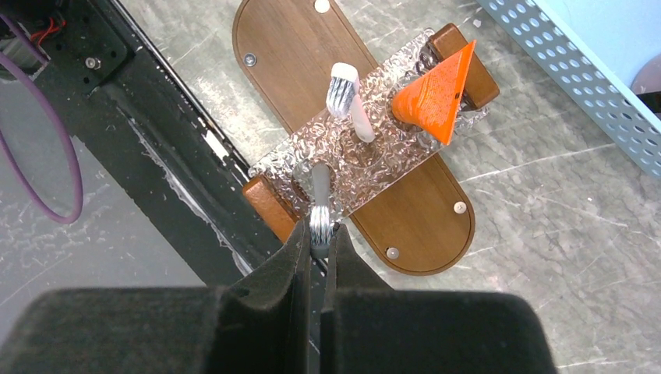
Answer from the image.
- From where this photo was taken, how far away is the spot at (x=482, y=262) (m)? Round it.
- 0.35 m
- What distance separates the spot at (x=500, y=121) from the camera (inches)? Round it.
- 13 in
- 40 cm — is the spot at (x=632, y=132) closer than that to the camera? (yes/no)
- Yes
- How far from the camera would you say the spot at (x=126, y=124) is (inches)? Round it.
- 14 in
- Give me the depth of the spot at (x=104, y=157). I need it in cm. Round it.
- 35 cm
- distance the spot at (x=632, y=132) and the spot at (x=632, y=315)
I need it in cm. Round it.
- 20 cm
